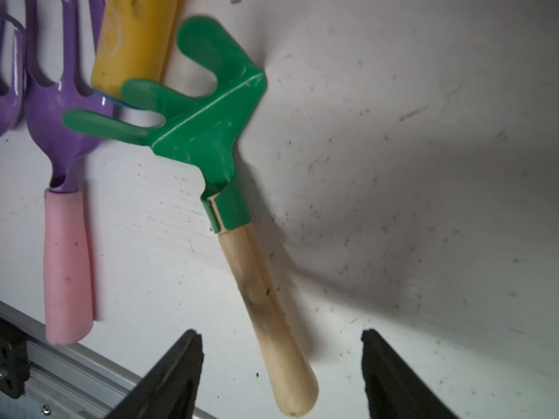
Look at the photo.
### what is distance of the spot at <531, 358> to the camera
Tell me briefly.
Estimated at 10.5 centimeters.

### What distance separates the spot at <452, 362> from the camera? Tell me briefly.
Depth: 11.4 centimeters.

### Depth reading at the spot at <542, 329>? Answer in a sentence.
I'd say 10.1 centimeters.

